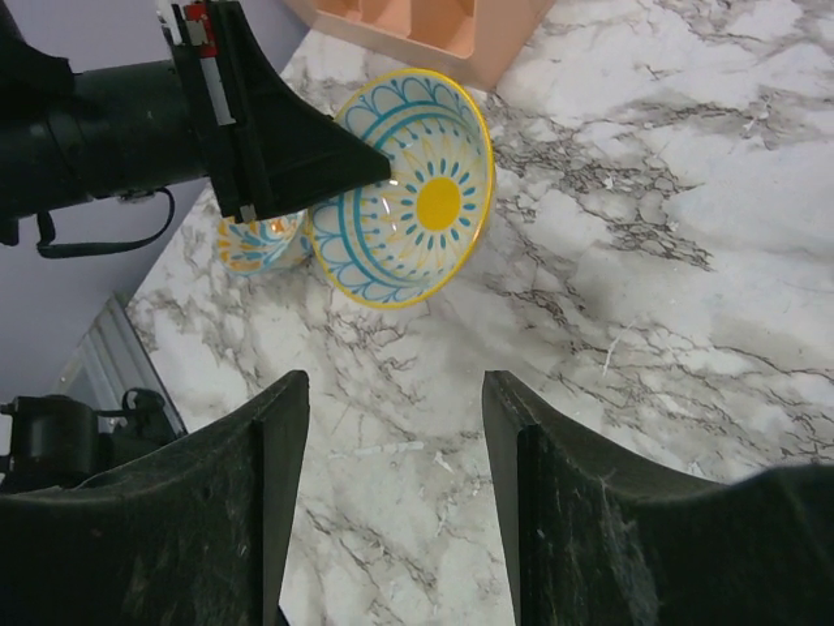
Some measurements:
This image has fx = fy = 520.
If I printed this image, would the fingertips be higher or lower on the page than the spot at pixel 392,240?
In the image, the fingertips appear lower than the spot at pixel 392,240.
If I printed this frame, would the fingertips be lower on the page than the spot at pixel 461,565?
No.
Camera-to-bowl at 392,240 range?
The distance from the camera to the bowl at 392,240 comes out to 313 millimetres.
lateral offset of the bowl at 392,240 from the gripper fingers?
The TCP must translate sideways to align with the bowl at 392,240, by 7 millimetres left.
